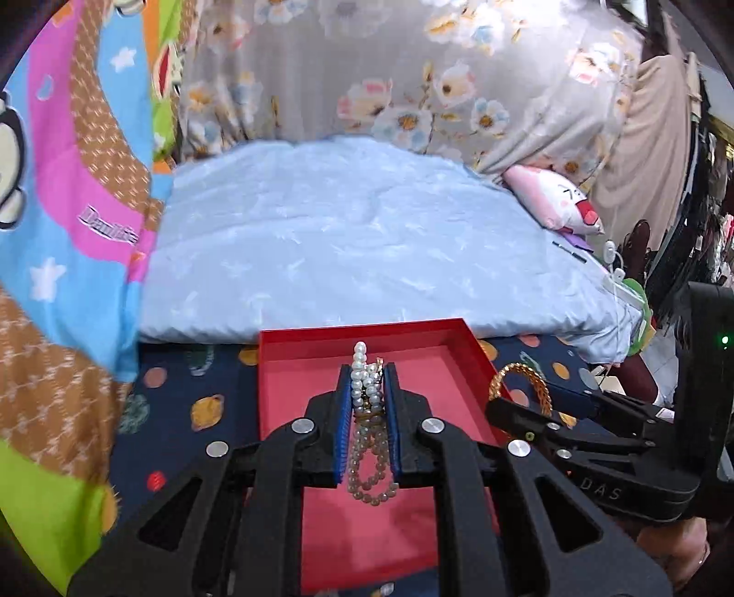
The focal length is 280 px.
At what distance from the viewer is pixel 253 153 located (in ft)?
2.42

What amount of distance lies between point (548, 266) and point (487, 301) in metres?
0.32

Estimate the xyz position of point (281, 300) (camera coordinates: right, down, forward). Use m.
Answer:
(-0.101, 0.002, 0.324)

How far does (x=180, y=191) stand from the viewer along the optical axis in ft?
1.66

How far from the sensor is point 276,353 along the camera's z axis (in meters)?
0.28

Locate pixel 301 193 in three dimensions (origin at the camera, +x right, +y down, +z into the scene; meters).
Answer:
(-0.146, -0.232, 0.581)

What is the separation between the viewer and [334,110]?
0.80m

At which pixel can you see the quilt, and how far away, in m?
[344,239], 0.455 m

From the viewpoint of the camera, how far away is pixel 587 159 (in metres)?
0.84

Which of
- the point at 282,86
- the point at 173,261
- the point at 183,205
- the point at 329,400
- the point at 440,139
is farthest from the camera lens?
the point at 440,139

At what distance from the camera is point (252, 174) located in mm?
632

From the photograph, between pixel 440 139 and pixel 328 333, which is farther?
pixel 440 139

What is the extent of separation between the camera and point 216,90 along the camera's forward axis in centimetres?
63.6

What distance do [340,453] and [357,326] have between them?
0.762 feet

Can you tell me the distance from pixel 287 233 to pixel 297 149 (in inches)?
21.87

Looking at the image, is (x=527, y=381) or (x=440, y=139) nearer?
(x=527, y=381)

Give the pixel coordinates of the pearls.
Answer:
(365, 381)

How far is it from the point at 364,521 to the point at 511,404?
161 mm

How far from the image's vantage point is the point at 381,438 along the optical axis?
0.11 meters
